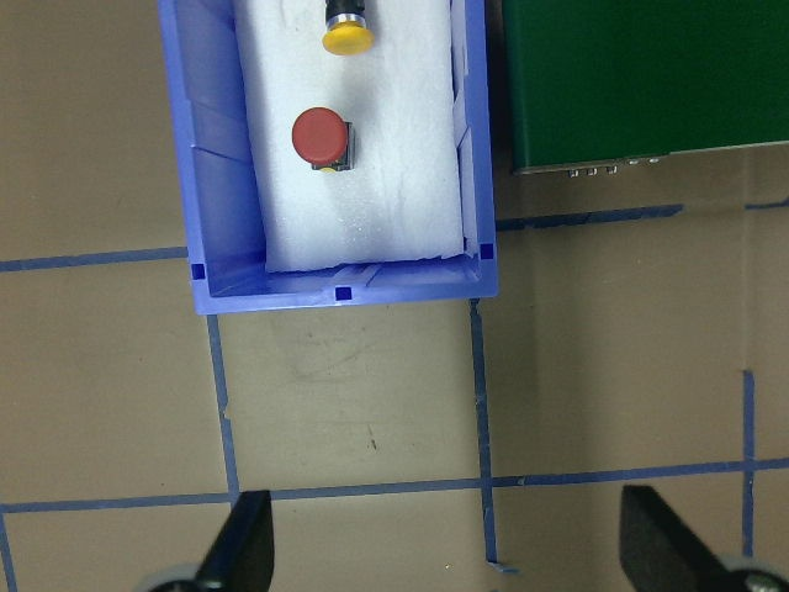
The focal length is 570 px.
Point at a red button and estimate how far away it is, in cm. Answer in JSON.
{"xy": [318, 128], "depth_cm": 39.8}
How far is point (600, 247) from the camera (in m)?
0.508
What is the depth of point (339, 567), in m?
0.584
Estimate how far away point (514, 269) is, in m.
0.516
